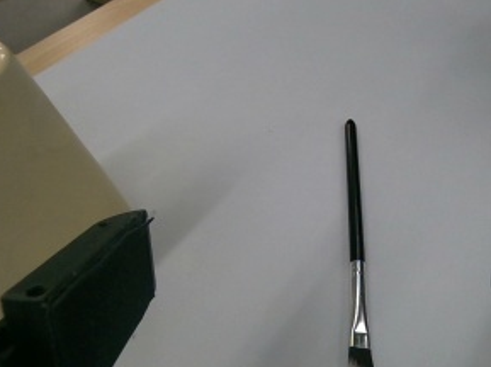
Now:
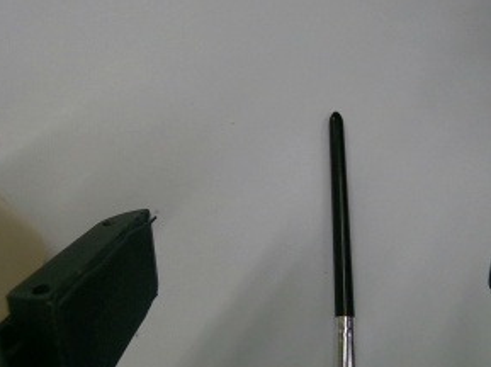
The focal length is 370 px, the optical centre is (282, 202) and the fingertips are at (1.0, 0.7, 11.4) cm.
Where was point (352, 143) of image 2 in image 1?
[365, 145]
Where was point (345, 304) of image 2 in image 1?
[358, 253]
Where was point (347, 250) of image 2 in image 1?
[359, 217]
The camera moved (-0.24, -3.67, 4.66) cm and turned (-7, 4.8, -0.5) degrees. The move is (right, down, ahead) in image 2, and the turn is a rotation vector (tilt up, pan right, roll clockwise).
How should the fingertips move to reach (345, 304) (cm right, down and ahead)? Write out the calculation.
Match in image 1: (358, 253)
Lens distortion: small
Corrected for the turn = (358, 253) rotated by (7, -4.8, 0.5) degrees = (325, 208)
Disparity in y = 208 − 304 = -96 px
Pixels from centre = 208 − 202 = 6 px
Depth = (focal length × move down − pixels from centre × move ahead) ÷ disparity = (370 × (-3.67) − 6 × 4.66) ÷ (-96) = (-1357.9 − 27.96) ÷ (-96) = -1385.86 ÷ (-96) = 14.4 cm
Right of the camera = (x − centre x) × depth ÷ focal length = (345 − 282) × 14.4 ÷ 370 = 2.5 cm
Down from the camera = (y − centre y) × depth ÷ focal length = (304 − 202) × 14.4 ÷ 370 = 4.0 cm
From the fingertips = (right, down, depth) − fingertips = (2.5, 4.0, 14.4) − (1.0, 0.7, 11.4) = (1.5, 3.3, 3.0) cm
Between the fingers? no
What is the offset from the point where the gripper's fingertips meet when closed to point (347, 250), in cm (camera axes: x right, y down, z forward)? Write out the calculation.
Match in image 1: (359, 217)
Lens distortion: small
Corrected for the turn = (359, 217) rotated by (7, -4.8, 0.5) degrees = (327, 172)
Disparity in y = 172 − 250 = -78 px
Pixels from centre = 172 − 202 = -30 px
Depth = (focal length × move down − pixels from centre × move ahead) ÷ disparity = (370 × (-3.67) − (-30) × 4.66) ÷ (-78) = (-1357.9 − (-139.8)) ÷ (-78) = -1218.1 ÷ (-78) = 15.6 cm
Right of the camera = (x − centre x) × depth ÷ focal length = (347 − 282) × 15.6 ÷ 370 = 2.7 cm
Down from the camera = (y − centre y) × depth ÷ focal length = (250 − 202) × 15.6 ÷ 370 = 2.0 cm
From the fingertips = (right, down, depth) − fingertips = (2.7, 2.0, 15.6) − (1.0, 0.7, 11.4) = (1.7, 1.3, 4.2) cm
Between the fingers? no
